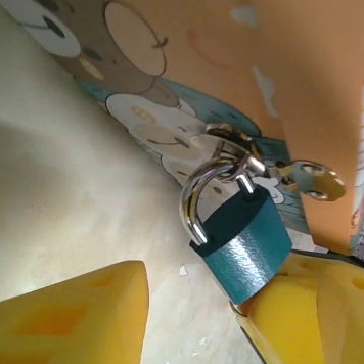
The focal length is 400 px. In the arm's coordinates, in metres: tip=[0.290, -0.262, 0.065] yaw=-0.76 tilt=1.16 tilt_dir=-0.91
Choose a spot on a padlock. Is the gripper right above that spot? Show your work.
Padlock: at (241, 240)
Where the gripper would land: (62, 216)
Error right in the image: about 0.011 m
Error up in the image: about 0.002 m
Image right, in the arm's axes = (cos(yaw), sin(yaw)) = (cos(-0.76), sin(-0.76)) = (0.725, -0.689)
Image up, in the arm's axes = (-sin(yaw), cos(yaw)) = (0.689, 0.725)
Move = error right * image right + error up * image up = 0.011 * (0.725, -0.689) + 0.002 * (0.689, 0.725) = (0.009, -0.006) m
New position = tip + move = (0.290, -0.262) + (0.009, -0.006) = (0.299, -0.268) m
Length of the move = sqrt(0.009^2 + (-0.006)^2) = 0.011 m
Lined up (within 0.02 m)? 0.011 < 0.02, so yes
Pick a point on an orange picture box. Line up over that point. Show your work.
Orange picture box: at (297, 10)
Where the gripper would land: (62, 216)
Error right in the image: about -0.005 m (measured parallel to the ground, though from here the point appears right of the landing spot)
Error up in the image: about 0.066 m
Image right, in the arm's axes = (cos(yaw), sin(yaw)) = (cos(-0.76), sin(-0.76)) = (0.725, -0.689)
Image up, in the arm's axes = (-sin(yaw), cos(yaw)) = (0.689, 0.725)
Move = error right * image right + error up * image up = -0.005 * (0.725, -0.689) + 0.066 * (0.689, 0.725) = (0.042, 0.051) m
New position = tip + move = (0.290, -0.262) + (0.042, 0.051) = (0.332, -0.211) m
Length of the move = sqrt(0.042^2 + 0.051^2) = 0.066 m
Lined up to begin with (within 0.02 m)? 0.066 >= 0.02, so no
